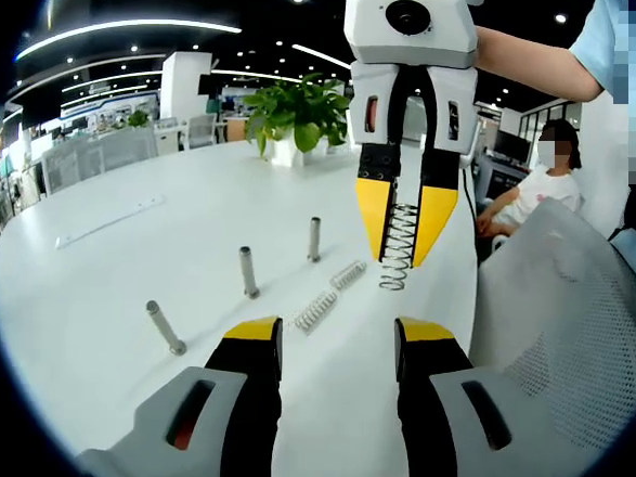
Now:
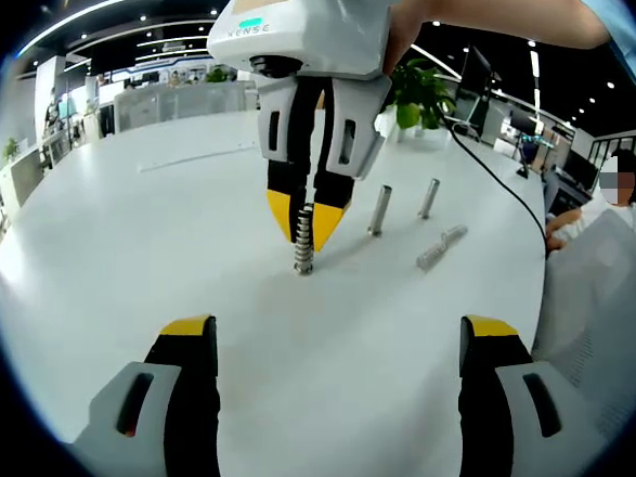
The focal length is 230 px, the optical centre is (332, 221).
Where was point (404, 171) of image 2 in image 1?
[302, 202]
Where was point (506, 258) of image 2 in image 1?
[421, 285]
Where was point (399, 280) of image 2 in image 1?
hidden
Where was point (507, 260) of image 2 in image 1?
[422, 287]
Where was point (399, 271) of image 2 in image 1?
hidden
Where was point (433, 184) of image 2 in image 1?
[312, 224]
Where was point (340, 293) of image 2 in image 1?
hidden
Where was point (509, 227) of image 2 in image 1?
hidden
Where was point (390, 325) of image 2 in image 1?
hidden
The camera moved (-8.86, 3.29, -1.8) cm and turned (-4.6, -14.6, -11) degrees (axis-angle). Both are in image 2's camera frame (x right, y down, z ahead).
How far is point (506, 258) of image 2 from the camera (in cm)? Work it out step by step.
Same point in image 1: (421, 285)
Lens distortion: too large to triangulate
Depth ≈ 25.7 cm
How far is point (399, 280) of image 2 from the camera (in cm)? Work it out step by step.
Same point in image 1: hidden, so can't triangulate
Depth ≈ 20.8 cm
